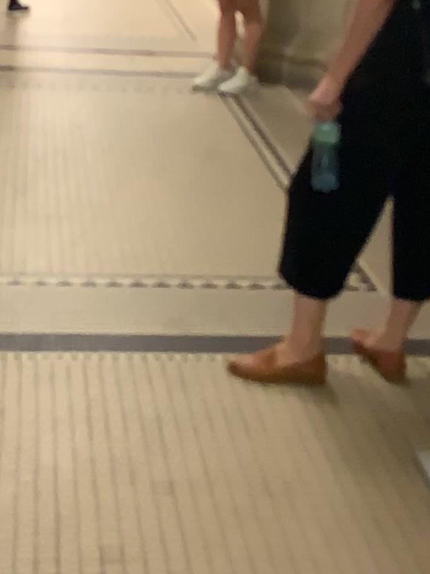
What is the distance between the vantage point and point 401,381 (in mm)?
3024

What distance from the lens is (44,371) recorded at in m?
2.91

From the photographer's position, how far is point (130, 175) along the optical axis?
173 inches

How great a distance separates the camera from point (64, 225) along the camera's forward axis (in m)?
3.83

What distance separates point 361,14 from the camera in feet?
8.58

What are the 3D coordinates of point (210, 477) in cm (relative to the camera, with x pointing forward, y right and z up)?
(252, -1, -44)

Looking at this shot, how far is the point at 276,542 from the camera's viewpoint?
2.33 metres

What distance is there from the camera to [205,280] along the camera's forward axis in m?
3.51

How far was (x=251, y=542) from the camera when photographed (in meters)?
2.32

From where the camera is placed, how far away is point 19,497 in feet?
7.80
